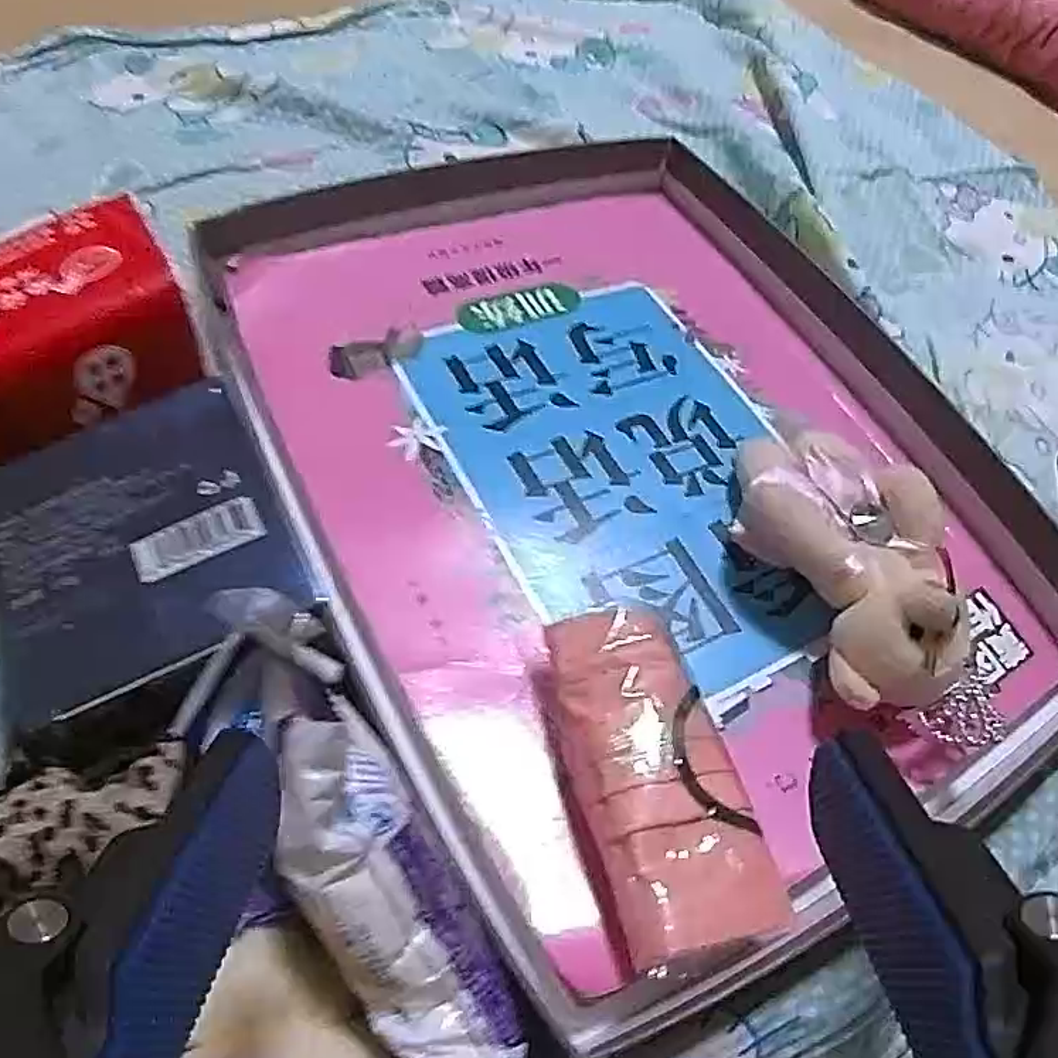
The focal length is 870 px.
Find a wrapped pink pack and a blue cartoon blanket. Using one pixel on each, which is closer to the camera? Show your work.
Wrapped pink pack: pixel (660, 798), depth ≈ 20.2 cm
Blue cartoon blanket: pixel (418, 75), depth ≈ 45.4 cm
Compare the depths: 20.2 < 45.4
Closer: wrapped pink pack
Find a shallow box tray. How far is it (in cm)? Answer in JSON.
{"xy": [673, 163], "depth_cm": 38.2}
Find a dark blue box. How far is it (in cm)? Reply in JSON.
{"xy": [135, 543], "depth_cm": 18.1}
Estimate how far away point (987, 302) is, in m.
0.390
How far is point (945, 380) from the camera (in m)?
0.331
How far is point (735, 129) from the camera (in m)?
0.423
